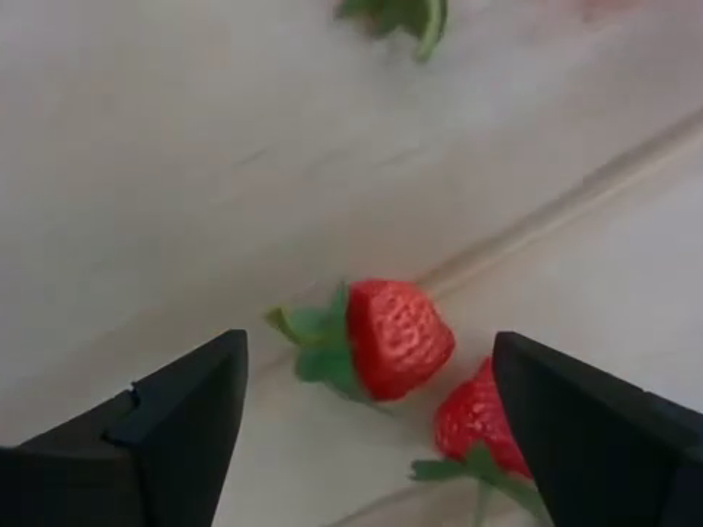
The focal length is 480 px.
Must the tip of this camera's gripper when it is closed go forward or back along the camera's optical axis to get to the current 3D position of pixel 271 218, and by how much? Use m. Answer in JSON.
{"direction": "forward", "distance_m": 0.024}

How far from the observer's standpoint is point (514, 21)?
13.1 cm

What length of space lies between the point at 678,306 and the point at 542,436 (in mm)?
88

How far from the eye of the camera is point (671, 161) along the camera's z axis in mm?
140

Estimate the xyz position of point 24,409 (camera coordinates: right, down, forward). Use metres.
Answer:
(-0.098, 0.044, 0.136)

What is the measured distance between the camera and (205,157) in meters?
0.130

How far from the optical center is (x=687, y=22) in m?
0.134

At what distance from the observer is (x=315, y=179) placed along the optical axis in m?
0.133

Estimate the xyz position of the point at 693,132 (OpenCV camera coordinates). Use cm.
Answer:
(9.7, -3.7, 13.9)

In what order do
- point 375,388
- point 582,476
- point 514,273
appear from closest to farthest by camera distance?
point 582,476, point 375,388, point 514,273

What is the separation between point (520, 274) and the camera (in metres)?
0.141

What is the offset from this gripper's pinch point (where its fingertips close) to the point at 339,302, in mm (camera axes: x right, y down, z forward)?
(-8, -10, 17)

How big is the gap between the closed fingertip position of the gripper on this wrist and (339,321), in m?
0.015

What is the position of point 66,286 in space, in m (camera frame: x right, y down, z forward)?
(-0.082, 0.007, 0.132)

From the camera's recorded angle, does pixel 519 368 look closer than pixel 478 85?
Yes

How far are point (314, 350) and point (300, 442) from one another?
0.134 ft

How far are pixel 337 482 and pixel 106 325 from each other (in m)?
0.085

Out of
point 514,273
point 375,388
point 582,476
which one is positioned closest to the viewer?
point 582,476

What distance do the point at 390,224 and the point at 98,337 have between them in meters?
0.091

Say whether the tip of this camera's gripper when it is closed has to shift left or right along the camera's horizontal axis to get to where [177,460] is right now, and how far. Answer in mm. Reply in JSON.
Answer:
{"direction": "left", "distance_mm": 30}

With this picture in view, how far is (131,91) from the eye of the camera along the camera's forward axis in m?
0.126

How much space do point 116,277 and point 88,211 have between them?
2.0 centimetres

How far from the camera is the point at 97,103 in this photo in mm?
126

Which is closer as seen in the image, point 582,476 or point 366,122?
point 582,476

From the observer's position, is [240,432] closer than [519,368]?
No

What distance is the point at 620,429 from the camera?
0.069 meters
